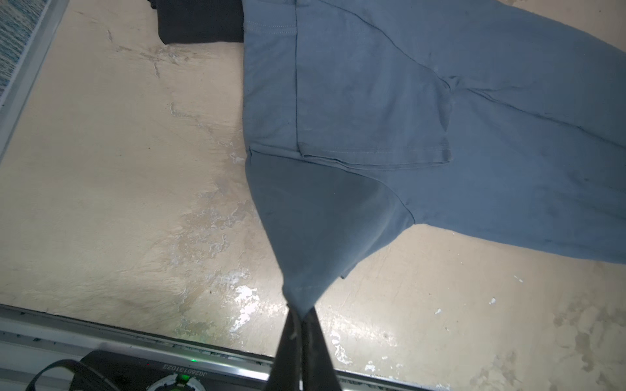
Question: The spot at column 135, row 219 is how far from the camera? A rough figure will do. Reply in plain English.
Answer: The depth of the spot at column 135, row 219 is 237 mm.

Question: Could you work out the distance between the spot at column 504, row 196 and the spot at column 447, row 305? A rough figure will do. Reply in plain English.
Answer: The spot at column 504, row 196 and the spot at column 447, row 305 are 164 mm apart.

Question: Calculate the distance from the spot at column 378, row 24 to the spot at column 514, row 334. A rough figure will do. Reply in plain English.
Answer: distance from the spot at column 378, row 24 to the spot at column 514, row 334 is roughly 428 mm

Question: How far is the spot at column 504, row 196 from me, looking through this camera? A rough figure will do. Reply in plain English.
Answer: Judging by eye, the spot at column 504, row 196 is 306 mm from the camera.

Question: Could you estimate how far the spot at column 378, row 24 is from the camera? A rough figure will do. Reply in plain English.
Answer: The distance from the camera to the spot at column 378, row 24 comes out to 302 mm.

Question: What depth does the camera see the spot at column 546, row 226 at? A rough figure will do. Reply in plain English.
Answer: From where the picture was taken, the spot at column 546, row 226 is about 310 mm away.

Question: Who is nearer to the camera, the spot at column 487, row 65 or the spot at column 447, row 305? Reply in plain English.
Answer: The spot at column 487, row 65 and the spot at column 447, row 305 differ in depth, and the closer of them is the spot at column 447, row 305.

